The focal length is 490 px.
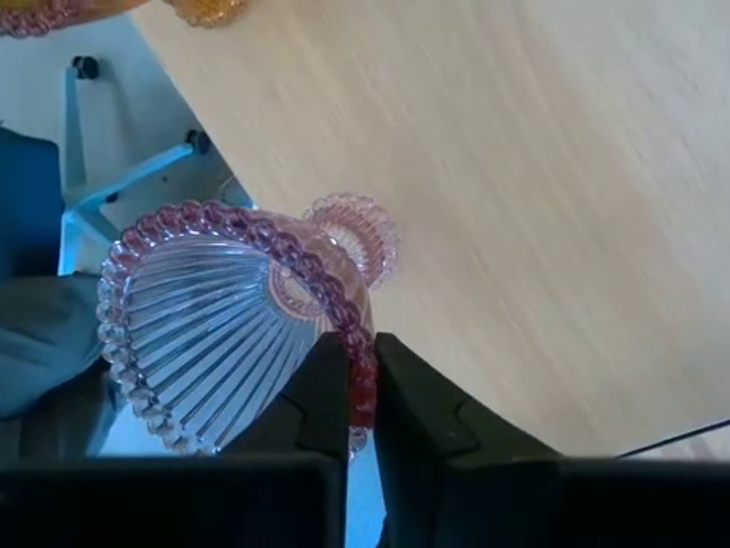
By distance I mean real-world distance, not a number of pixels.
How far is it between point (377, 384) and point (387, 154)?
0.111 meters

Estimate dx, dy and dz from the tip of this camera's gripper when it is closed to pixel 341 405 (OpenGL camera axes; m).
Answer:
(-0.003, 0.000, 0.039)

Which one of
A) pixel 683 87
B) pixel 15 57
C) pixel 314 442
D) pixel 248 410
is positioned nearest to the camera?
pixel 314 442

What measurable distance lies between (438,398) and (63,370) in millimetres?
810

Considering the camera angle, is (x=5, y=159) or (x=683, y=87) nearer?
(x=683, y=87)

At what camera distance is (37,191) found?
33.04 inches

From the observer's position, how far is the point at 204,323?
12.3 cm

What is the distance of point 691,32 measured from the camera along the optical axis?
15.0cm

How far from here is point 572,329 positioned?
0.180 m

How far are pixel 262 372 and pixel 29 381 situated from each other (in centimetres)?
72.5

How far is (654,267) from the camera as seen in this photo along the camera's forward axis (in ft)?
0.554

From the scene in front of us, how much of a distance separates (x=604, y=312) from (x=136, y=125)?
137.8cm

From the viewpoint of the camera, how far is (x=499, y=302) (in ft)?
0.605

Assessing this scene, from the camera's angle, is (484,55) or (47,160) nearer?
(484,55)

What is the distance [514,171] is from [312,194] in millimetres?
74

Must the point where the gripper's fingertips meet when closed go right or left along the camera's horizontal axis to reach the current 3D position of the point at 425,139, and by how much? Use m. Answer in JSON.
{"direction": "right", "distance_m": 0.021}

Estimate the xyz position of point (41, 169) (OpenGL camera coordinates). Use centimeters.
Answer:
(-58.5, 18.9, -83.6)

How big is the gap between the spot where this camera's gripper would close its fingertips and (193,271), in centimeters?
4.7

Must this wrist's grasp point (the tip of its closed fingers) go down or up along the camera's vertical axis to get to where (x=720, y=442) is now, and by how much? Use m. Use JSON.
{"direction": "down", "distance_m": 0.040}

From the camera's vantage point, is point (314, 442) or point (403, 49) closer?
point (314, 442)

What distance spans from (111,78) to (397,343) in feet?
4.785

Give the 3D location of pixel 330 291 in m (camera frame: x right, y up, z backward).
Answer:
(-0.007, -0.003, -0.094)

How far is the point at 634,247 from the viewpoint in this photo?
0.169 meters

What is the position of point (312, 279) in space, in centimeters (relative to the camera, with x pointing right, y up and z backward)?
(-1.0, -0.1, -9.5)

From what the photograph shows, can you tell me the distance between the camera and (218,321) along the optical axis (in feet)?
0.409

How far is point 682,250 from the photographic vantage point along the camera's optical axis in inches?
6.52

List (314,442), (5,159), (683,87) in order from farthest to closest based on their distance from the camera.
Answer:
(5,159), (683,87), (314,442)
